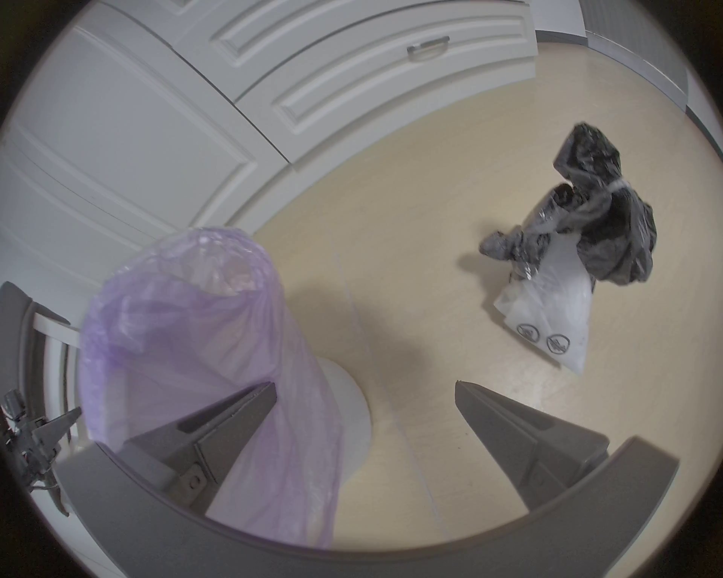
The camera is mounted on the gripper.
Pixel (190, 208) and pixel (397, 306): which of them is farther from the lens? -> pixel (190, 208)
Pixel (487, 178) and pixel (424, 167): which of them is farther from the lens? -> pixel (424, 167)
Pixel (452, 368) and pixel (451, 131): which of them is farther from the lens? -> pixel (451, 131)
For the log: distance between pixel (452, 368) and pixel (317, 353), in centimetres? -> ~19.2 centimetres
How far from the camera would you say pixel (317, 353) is, in centimetres? -> ~28.6 centimetres
Please estimate how far pixel (487, 178) lies from pixel (424, 167). Use centimetres. -> ~11.5 centimetres
Length of the straight line joining pixel (190, 208) and pixel (397, 306), in centimetres? -> ~52.4 centimetres
